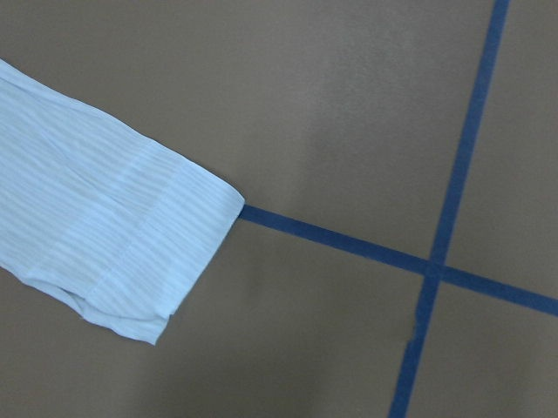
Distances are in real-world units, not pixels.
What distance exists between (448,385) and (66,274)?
0.247 meters

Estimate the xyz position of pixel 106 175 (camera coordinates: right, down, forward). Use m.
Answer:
(-0.116, -0.022, 0.269)

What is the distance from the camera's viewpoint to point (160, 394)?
9.79 inches

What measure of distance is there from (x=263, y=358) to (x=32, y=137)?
215 millimetres

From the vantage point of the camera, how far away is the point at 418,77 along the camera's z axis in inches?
10.66

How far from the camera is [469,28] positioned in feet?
0.899

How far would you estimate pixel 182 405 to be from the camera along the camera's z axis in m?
0.247

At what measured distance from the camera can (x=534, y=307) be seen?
246 mm

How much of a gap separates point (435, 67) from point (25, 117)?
0.282 meters

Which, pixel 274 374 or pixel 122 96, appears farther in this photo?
pixel 122 96

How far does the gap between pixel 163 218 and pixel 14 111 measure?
13.3 cm

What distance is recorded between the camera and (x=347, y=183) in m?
0.262

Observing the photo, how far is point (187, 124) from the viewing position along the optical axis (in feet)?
0.896

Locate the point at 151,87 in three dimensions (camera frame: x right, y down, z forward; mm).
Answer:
(-89, -83, 278)

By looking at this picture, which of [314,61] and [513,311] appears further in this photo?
[314,61]

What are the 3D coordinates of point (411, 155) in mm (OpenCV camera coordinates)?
(86, -34, 263)

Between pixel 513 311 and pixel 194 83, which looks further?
pixel 194 83

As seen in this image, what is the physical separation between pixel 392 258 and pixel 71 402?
22.0cm

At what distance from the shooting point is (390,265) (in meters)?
0.254

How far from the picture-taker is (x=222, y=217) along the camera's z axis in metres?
0.261

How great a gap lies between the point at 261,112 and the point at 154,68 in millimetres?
82
